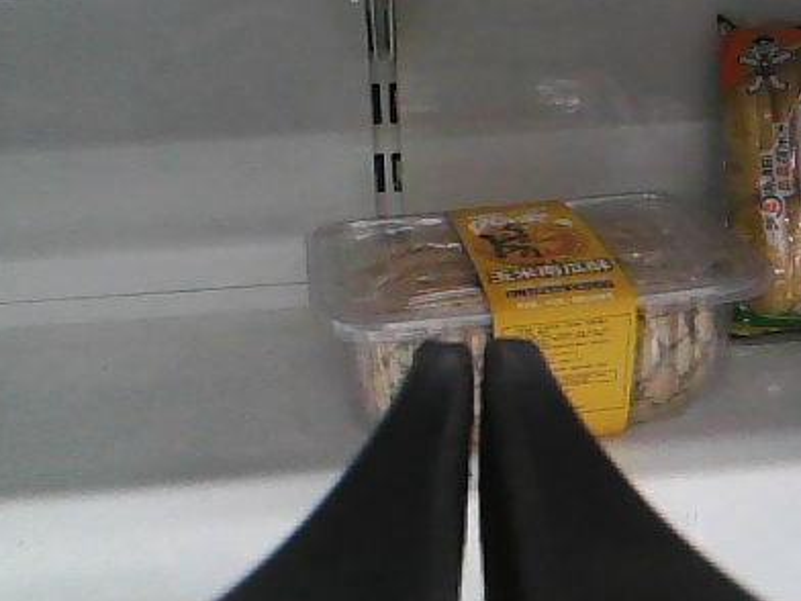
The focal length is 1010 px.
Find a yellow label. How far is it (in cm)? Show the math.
Position in the image: (558, 291)
Opposite edges: (499, 335), (631, 286)
Size in pixels = sqrt((631 - 499)^2 + (335 - 286)^2) = 141 px
True size: about 7.1 cm
Distance from the camera = focal length * true size / size in pixels = 1010 * 7.1 / 141 = 50.9 cm
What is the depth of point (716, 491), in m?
0.495
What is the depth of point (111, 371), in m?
0.631
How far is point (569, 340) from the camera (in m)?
0.501
